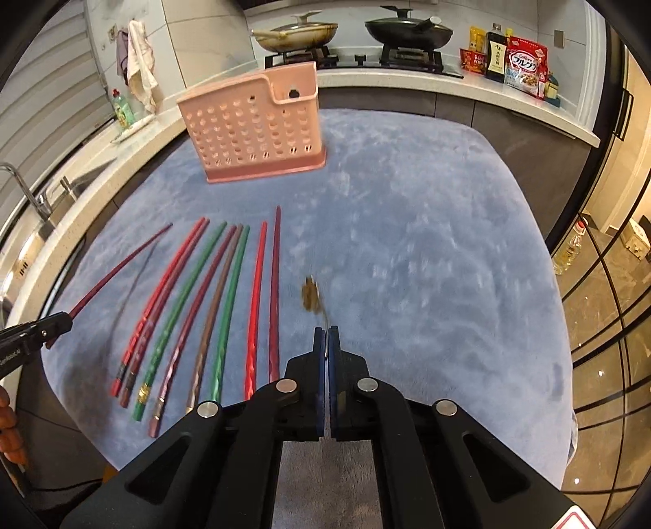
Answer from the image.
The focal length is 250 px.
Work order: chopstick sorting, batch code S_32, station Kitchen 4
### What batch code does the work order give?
S_32

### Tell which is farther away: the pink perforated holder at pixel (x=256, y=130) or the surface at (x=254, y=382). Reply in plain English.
Probably the pink perforated holder at pixel (x=256, y=130).

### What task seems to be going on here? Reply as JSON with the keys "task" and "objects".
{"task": "picking up chopsticks from the table, possibly to put them in the basket", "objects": ["chopsticks", "pink basket"]}

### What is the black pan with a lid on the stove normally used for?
It is normally used for cooking food on a stove.

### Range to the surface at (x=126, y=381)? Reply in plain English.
Estimated at 175mm.

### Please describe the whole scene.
A kitchen is seen through a wide-angle camera, with red, green and brown chopsticks spread over a table with a blue-grey surface and a pink perforated basket at its far side. Black gripper jaws reach in from the bottom, and another black gripper at the left holds a red stick. Behind the table is a curved counter with a sink, a stove with two pans, and some bottles and packets.

